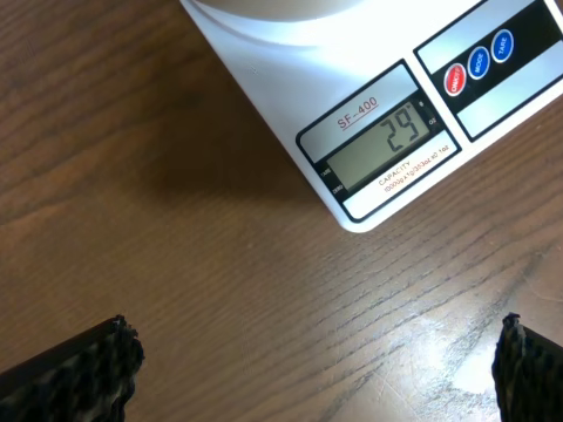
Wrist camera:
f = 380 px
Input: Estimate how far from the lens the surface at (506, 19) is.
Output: 0.178 meters
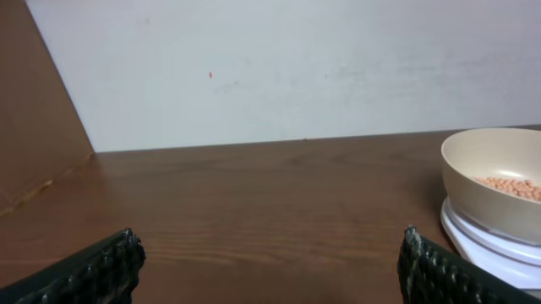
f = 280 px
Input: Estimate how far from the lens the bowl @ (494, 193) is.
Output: 0.250 meters
